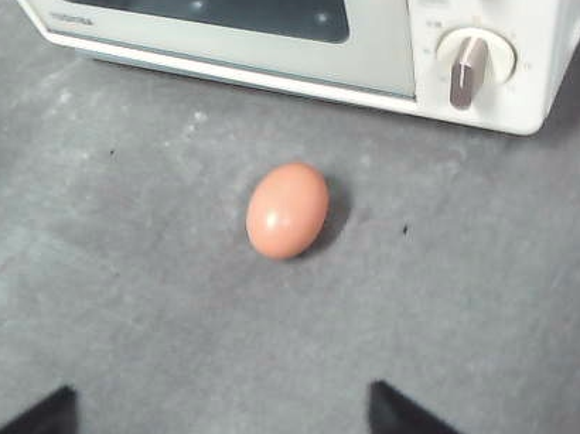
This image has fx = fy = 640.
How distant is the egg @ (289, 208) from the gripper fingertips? roughly 0.230 m
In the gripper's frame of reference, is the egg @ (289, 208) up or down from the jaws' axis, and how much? down: 0.031 m
